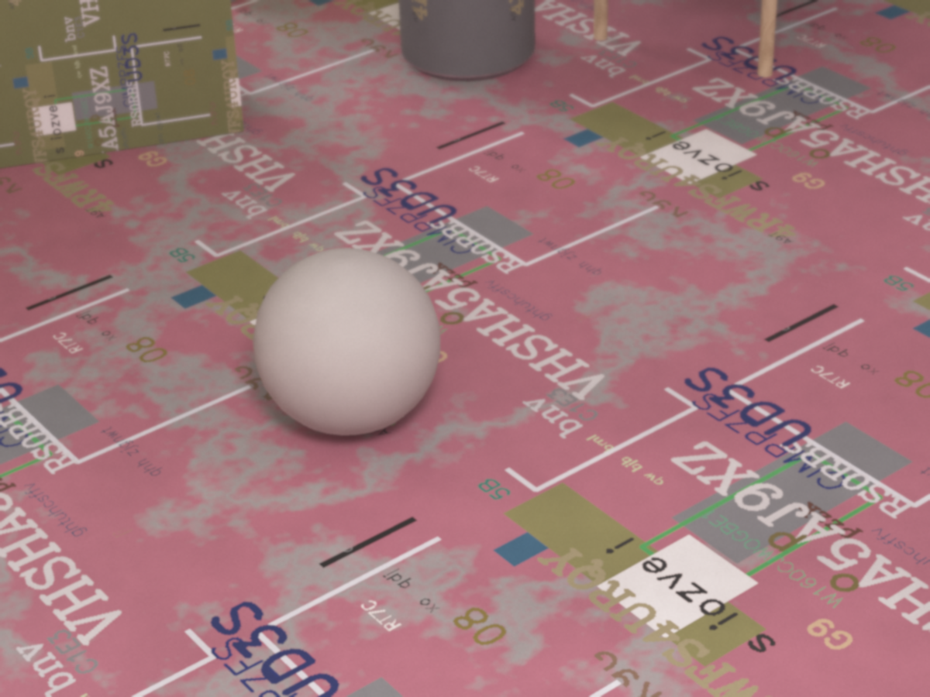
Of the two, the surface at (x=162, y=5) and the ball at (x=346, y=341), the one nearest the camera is the ball at (x=346, y=341).
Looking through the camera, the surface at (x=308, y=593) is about 643 millimetres away.
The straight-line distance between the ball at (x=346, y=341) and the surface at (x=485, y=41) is 305 millimetres.
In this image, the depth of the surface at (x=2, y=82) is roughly 869 millimetres.
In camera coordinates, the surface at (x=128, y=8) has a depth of 866 millimetres.
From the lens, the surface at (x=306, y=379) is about 677 millimetres away.
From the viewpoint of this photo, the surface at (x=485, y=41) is 937 millimetres away.
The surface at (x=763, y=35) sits 936 millimetres from the camera.
